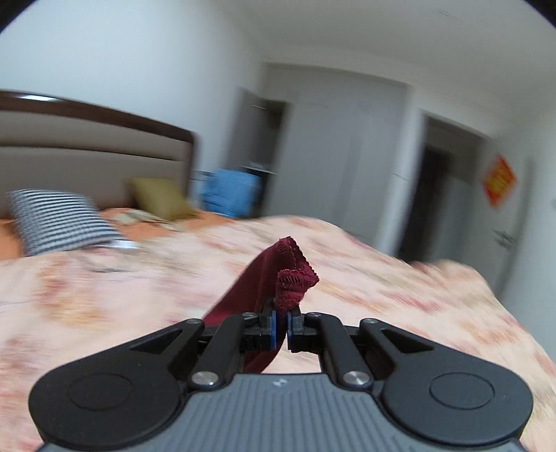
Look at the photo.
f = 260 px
How far is the point at <333, 86> from where the picture was taken? 2.53 m
is the point at <445, 205> further away than 2 m from cam
True or false? true
How far is the point at <455, 168> from where the picture was taken? 3.37 m
What is the direct line distance between the point at <445, 205> and the point at <394, 420>? 4.36 m
Are the camera and the point at <383, 35> separated by more than 1.5 m? True or false? true
how far is the point at <455, 168> from the point at <333, 86> in real life 2.44 m
What's the distance to the point at <460, 62> from the camera position? 1.71 m
